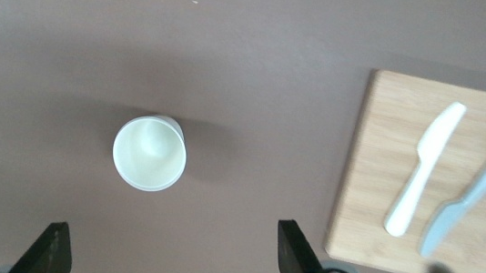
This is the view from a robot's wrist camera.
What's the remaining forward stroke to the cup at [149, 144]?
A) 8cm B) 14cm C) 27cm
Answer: C) 27cm
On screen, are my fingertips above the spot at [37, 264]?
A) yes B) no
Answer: A) yes
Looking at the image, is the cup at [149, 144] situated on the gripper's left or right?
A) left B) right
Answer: A) left
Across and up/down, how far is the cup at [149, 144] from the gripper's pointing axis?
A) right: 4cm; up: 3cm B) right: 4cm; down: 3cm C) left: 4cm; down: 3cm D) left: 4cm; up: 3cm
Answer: C) left: 4cm; down: 3cm
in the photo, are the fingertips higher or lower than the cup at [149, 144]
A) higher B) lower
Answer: B) lower
